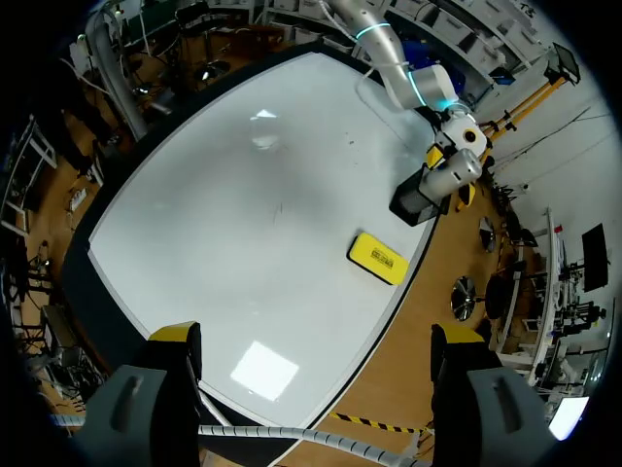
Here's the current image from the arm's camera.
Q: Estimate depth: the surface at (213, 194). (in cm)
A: 32.5cm
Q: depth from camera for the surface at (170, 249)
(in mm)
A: 287mm
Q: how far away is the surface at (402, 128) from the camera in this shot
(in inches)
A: 18.4in
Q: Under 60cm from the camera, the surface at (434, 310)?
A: nope
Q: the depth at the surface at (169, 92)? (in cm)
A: 77.7cm
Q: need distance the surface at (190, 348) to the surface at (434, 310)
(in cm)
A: 158.3cm
